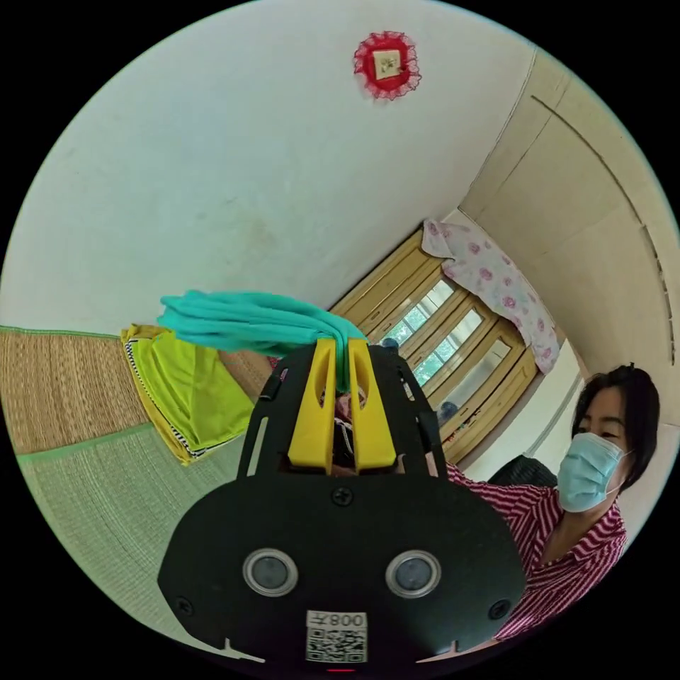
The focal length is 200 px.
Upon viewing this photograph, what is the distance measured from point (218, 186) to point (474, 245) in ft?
6.059

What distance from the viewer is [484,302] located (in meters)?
1.303

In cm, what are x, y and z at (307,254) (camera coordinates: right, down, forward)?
(-14.5, -37.3, 75.4)

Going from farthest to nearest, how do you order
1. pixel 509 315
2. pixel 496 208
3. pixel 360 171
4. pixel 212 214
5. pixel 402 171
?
pixel 496 208 > pixel 509 315 > pixel 402 171 > pixel 360 171 > pixel 212 214

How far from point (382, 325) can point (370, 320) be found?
9.7cm

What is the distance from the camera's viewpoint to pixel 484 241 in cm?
139.1

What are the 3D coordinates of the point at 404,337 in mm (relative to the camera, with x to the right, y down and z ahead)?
(466, -67, 1466)

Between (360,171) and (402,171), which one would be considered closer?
(360,171)

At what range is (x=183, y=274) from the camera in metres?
0.380

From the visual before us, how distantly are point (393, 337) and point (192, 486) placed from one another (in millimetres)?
1431

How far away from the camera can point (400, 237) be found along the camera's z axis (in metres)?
1.407

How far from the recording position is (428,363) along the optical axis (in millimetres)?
1459

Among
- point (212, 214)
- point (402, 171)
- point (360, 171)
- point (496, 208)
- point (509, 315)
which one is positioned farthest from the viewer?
point (496, 208)

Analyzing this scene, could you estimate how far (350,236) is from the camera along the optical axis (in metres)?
0.885

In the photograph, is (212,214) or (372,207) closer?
(212,214)

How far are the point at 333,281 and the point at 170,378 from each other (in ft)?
3.379

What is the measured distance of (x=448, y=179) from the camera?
1055mm

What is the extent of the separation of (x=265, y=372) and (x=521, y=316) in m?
1.865

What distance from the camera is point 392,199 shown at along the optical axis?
844 millimetres

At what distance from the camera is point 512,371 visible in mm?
1285

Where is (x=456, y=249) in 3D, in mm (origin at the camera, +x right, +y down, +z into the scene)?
(935, -797, 1376)

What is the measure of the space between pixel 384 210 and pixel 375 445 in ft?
3.706

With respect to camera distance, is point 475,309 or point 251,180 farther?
point 475,309
